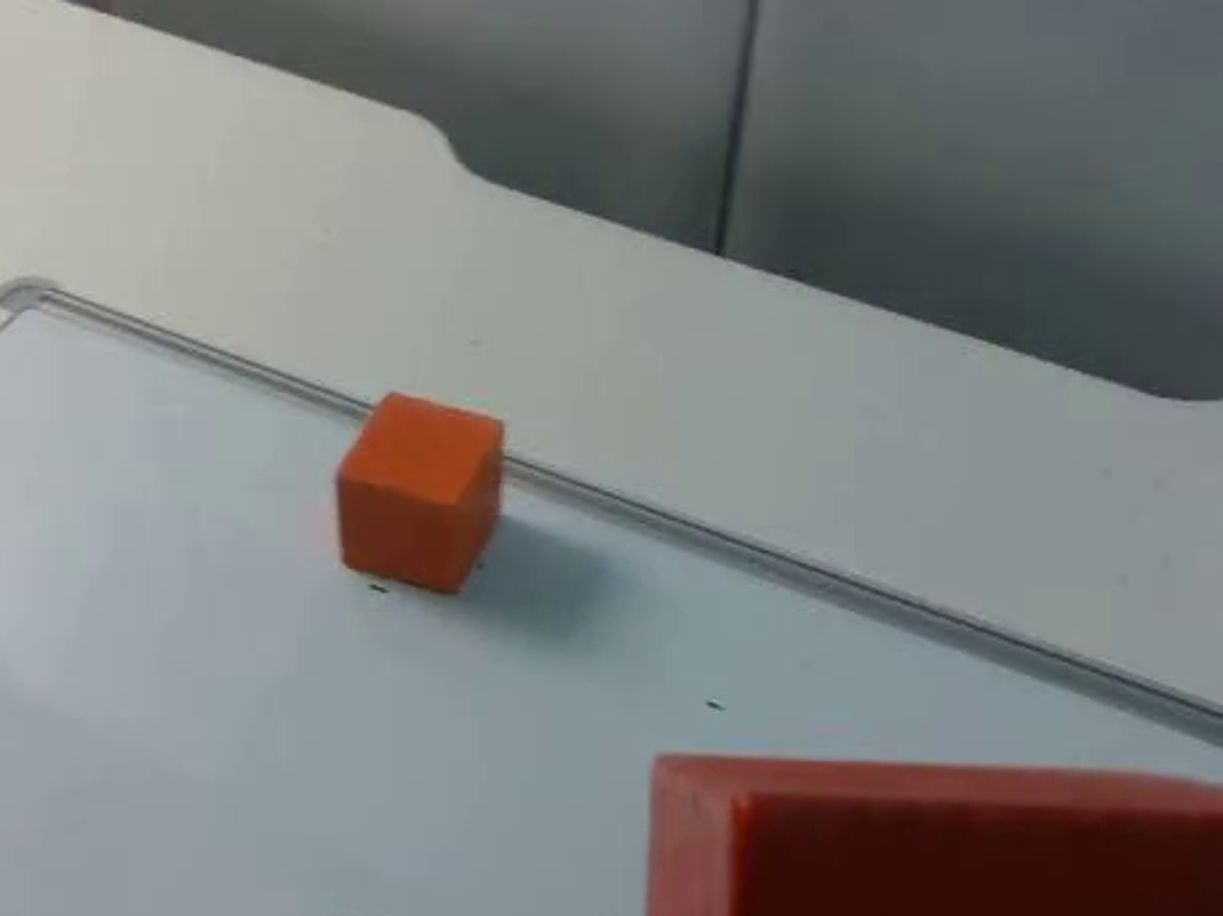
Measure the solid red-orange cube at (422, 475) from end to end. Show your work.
Physical span ≈ 6.6 cm
Endpoints: (397, 578), (440, 407)
Span in the image = √((440 - 397)² + (578 - 407)²) = 176 px
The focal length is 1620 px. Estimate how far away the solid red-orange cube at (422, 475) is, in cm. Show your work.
Depth = focal length · physical span / span in the image = 1620 · 6.6 / 176 = 60.8 cm
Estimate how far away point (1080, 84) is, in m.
0.67
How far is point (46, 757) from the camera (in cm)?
58.9
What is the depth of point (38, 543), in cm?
65.0
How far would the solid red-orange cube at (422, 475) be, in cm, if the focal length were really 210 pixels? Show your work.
Depth = focal length · physical span / span in the image = 210 · 6.6 / 176 = 7.9 cm
